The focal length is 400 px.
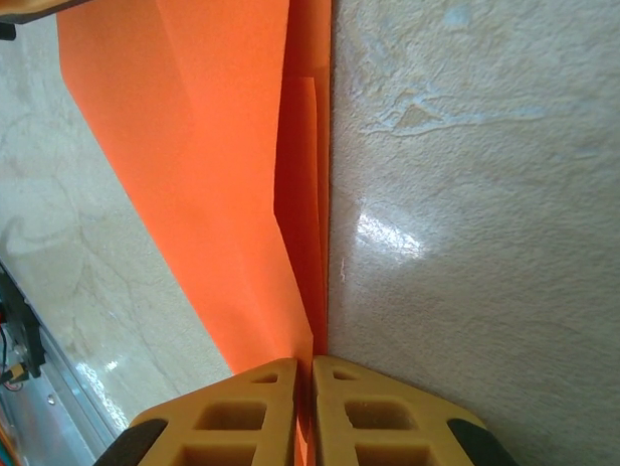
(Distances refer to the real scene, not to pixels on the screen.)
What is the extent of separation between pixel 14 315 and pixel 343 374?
365mm

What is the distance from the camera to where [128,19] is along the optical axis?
0.106 m

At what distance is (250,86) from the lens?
0.256 feet

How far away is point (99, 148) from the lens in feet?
0.474

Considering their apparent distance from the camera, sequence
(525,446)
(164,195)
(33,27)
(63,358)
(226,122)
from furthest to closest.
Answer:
(63,358) → (33,27) → (164,195) → (226,122) → (525,446)

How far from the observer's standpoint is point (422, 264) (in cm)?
6.7

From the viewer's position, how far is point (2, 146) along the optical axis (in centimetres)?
24.5

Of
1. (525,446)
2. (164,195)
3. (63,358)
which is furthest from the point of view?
(63,358)

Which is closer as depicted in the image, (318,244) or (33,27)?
(318,244)

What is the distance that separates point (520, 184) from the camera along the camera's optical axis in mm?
54

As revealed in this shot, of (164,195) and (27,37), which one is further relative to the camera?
(27,37)

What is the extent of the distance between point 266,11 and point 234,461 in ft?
0.246

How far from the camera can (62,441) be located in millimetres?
395

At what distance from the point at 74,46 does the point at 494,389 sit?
15.6 cm

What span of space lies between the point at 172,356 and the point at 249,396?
90 mm

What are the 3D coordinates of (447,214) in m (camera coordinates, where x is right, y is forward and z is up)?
(0.022, 0.062, 0.003)

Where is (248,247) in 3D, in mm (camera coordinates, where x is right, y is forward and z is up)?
(-15, 95, -3)

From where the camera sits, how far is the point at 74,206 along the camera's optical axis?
181 millimetres

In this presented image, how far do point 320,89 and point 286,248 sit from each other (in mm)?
33

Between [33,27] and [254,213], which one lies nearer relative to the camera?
[254,213]

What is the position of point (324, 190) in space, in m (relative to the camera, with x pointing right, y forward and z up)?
(0.003, 0.076, 0.008)

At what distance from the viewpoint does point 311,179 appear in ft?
0.247

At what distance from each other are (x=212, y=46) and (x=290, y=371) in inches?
2.74
